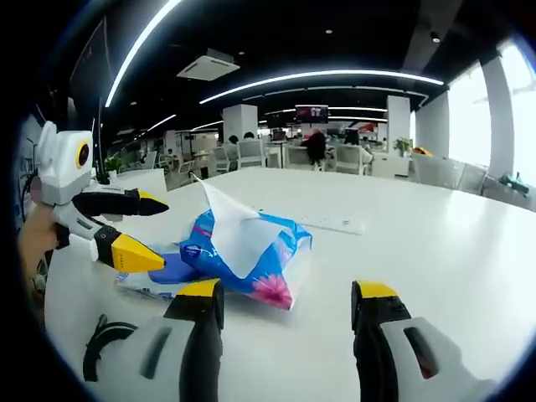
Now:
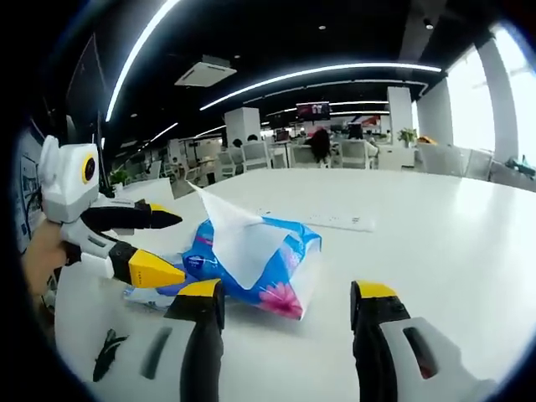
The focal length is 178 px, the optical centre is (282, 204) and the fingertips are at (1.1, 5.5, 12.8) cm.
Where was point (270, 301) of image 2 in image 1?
[262, 291]
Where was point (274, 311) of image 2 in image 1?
[265, 301]
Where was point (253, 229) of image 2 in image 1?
[249, 223]
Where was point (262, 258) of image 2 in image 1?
[257, 250]
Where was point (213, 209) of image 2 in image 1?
[215, 201]
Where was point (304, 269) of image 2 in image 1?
[295, 264]
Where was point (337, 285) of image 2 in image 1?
[326, 280]
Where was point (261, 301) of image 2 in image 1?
[254, 291]
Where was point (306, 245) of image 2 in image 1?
[298, 242]
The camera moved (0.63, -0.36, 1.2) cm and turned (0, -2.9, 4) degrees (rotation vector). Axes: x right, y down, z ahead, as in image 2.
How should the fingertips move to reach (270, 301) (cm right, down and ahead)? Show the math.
In image 1: (262, 291)
Lens distortion: too large to triangulate
Depth by eye ≈ 13.8 cm
Right of the camera ≈ -1.0 cm
Down from the camera ≈ 8.5 cm
Offset = (right, down, depth) - fingertips = (-1.0, 8.5, 13.8) - (1.1, 5.5, 12.8) = (-2.1, 3.0, 1.0) cm
Between the fingers? no
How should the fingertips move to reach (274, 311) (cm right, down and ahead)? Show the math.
In image 1: (265, 301)
Lens distortion: too large to triangulate
Depth by eye ≈ 13.9 cm
Right of the camera ≈ -0.7 cm
Down from the camera ≈ 9.7 cm
Offset = (right, down, depth) - fingertips = (-0.7, 9.7, 13.9) - (1.1, 5.5, 12.8) = (-1.8, 4.2, 1.1) cm
Between the fingers? no
